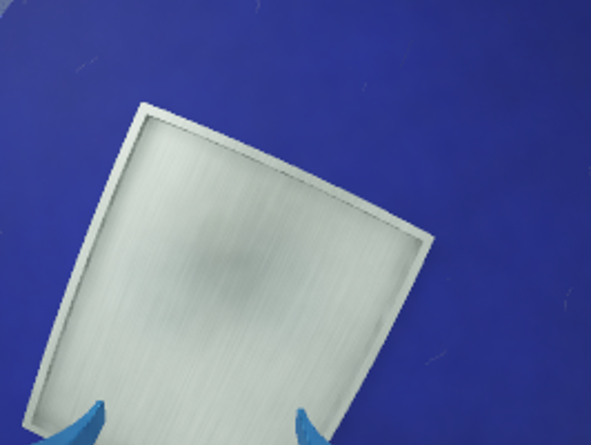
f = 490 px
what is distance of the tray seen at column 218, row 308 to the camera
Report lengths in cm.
Roughly 23.4 centimetres
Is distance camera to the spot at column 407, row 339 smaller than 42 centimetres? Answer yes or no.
Yes
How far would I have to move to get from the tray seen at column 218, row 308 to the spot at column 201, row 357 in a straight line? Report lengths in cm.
Roughly 2.7 centimetres
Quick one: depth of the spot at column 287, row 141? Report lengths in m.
Roughly 0.236 metres
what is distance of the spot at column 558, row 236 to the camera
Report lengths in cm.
Roughly 25.8 centimetres
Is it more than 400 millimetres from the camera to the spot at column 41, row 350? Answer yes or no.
No
